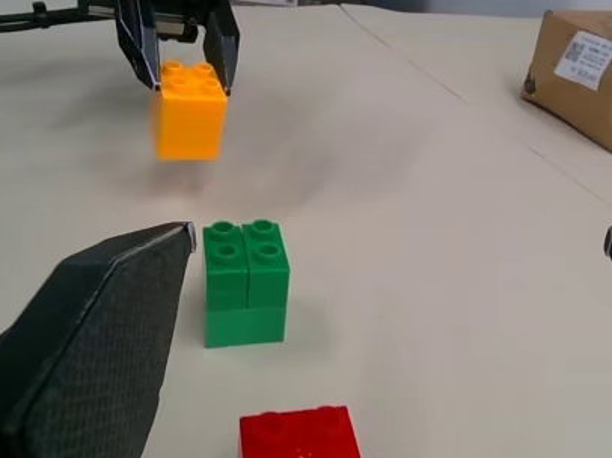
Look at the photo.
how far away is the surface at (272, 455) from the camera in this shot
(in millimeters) About 160 mm
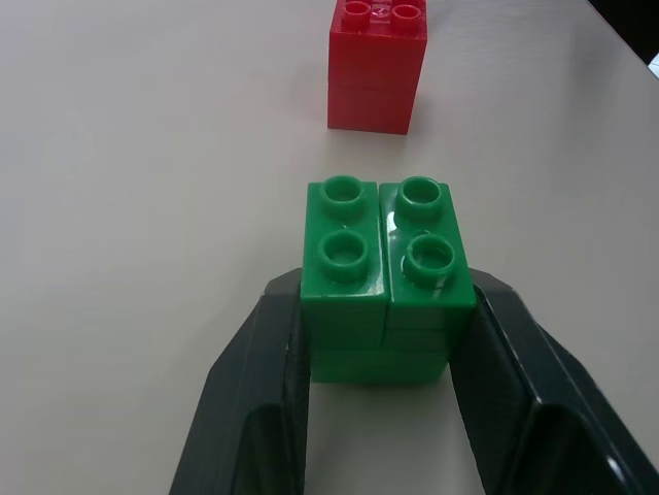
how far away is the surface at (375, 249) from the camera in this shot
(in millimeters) About 81 mm
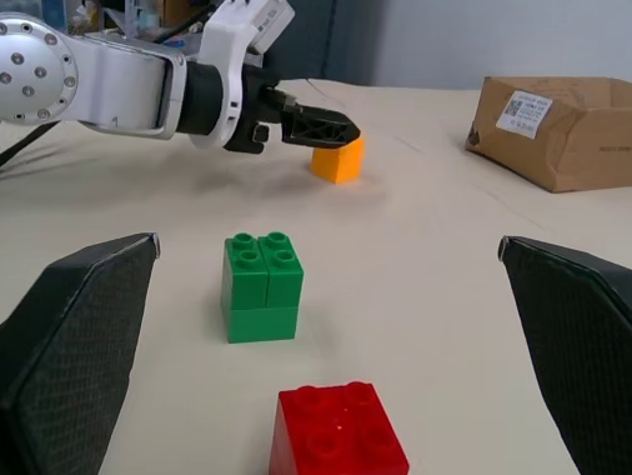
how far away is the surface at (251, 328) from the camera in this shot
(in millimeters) About 223 mm
